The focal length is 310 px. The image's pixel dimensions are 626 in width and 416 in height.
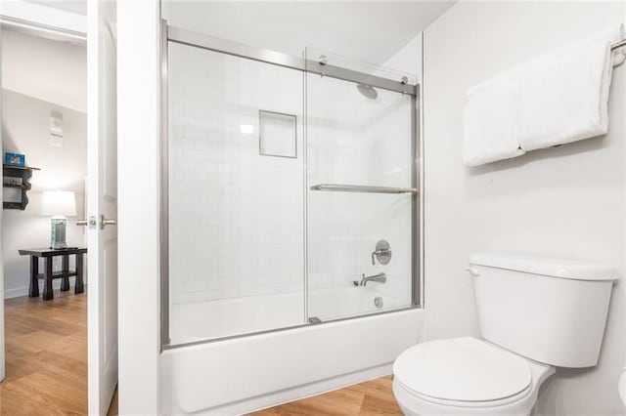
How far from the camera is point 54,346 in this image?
2.08 meters

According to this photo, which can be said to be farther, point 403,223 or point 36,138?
point 36,138

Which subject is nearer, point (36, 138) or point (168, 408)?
point (168, 408)

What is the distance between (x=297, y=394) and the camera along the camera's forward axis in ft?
5.08

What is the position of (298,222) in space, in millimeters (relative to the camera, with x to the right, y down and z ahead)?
(-112, 112, 2416)

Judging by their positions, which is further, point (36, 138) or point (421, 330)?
point (36, 138)

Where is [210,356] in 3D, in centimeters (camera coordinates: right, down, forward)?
(-45, 65, 134)

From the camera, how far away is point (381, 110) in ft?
6.40

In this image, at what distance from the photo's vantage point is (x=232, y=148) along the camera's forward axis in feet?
7.25

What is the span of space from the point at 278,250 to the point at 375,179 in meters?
0.93

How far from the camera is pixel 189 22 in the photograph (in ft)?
6.31

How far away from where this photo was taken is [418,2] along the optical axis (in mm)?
1782

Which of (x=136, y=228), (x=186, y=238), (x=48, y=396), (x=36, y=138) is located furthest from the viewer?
(x=36, y=138)

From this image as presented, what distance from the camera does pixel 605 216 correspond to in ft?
3.68

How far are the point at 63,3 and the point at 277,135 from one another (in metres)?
1.38

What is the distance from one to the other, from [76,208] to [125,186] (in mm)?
3531

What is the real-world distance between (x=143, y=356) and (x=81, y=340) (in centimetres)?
146

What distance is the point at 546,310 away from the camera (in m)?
1.10

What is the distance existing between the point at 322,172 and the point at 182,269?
1144 millimetres

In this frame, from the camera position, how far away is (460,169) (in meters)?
1.75

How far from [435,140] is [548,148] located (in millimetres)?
677

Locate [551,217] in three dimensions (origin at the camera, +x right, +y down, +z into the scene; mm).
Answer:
(1005, 39, 1296)

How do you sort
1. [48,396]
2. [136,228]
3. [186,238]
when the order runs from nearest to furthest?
[136,228], [48,396], [186,238]
